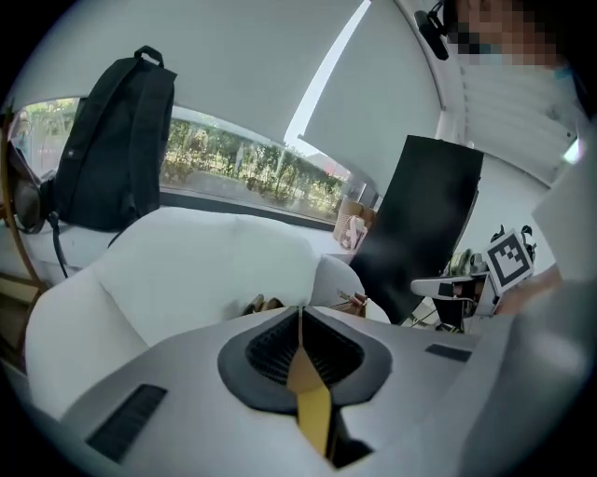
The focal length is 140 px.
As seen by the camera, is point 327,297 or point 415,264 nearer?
point 327,297

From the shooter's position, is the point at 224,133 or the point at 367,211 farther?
the point at 367,211

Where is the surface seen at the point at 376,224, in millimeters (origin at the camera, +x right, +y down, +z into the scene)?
(357, -58, 600)

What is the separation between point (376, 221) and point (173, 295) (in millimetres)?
719

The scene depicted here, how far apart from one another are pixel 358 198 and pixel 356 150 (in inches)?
20.37

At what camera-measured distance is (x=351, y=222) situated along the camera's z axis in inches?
28.97

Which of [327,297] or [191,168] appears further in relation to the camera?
[191,168]

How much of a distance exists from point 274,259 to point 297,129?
1.797ft

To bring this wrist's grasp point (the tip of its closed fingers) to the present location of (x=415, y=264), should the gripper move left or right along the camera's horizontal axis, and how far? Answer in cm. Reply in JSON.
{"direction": "right", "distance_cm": 45.6}

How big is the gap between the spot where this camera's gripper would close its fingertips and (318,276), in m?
0.295

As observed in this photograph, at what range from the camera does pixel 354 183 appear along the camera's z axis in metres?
1.001

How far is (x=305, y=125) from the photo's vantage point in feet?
1.596

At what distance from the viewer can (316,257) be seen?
0.388 m

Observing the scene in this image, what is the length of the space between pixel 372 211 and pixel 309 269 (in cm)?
68.7

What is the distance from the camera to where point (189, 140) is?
1.409 feet

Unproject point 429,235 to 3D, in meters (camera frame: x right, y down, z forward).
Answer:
(0.503, -0.006, 0.428)

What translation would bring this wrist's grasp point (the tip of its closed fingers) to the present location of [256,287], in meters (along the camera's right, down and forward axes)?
(-0.091, 0.047, 0.153)

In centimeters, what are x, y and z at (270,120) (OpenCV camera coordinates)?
(-11.4, -46.0, 45.7)

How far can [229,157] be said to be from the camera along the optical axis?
1.828 ft

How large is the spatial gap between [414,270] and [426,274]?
0.166 feet

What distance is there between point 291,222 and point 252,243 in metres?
0.534

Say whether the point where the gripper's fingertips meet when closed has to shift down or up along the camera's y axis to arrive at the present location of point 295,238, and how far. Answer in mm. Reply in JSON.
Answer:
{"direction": "up", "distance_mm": 50}

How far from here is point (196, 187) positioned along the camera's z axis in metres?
0.530

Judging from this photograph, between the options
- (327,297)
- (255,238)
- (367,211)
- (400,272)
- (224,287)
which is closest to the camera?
(224,287)

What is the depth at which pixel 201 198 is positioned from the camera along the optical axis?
0.495 meters

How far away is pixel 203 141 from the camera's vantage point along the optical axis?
463mm

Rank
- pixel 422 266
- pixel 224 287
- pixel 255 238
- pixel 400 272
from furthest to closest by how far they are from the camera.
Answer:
pixel 400 272
pixel 422 266
pixel 255 238
pixel 224 287
